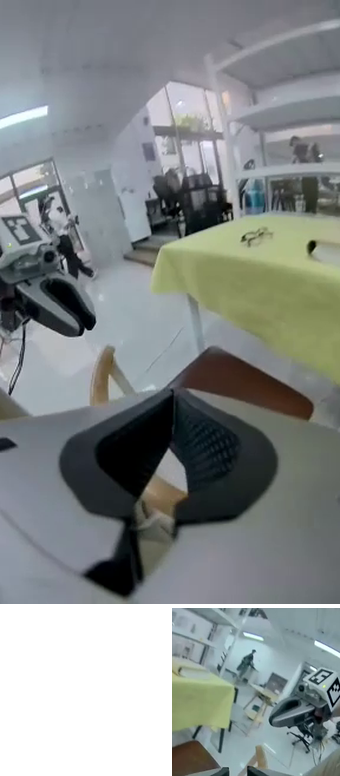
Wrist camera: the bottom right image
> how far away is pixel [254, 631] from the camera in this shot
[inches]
201.6
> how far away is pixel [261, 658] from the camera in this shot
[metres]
5.407
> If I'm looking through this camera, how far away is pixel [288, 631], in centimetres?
370.4
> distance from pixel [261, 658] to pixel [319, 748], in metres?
4.597
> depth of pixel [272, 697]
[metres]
1.518
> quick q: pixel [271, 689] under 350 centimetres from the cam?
No
